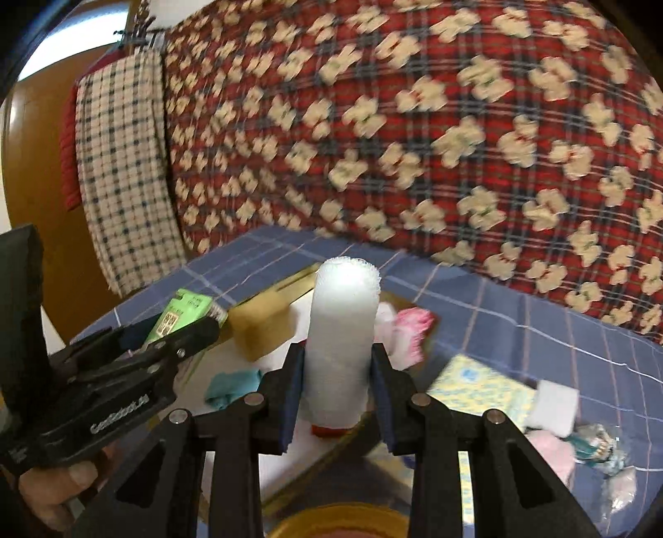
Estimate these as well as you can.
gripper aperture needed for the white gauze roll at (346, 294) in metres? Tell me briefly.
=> roughly 0.029 m
